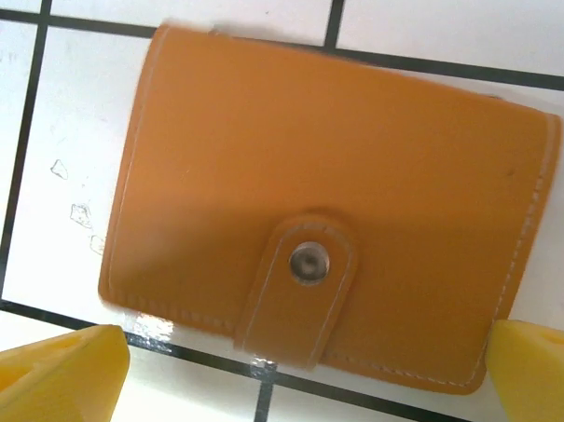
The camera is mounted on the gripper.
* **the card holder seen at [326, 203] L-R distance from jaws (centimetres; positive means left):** -0.5
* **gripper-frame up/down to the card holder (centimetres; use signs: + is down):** -3.4
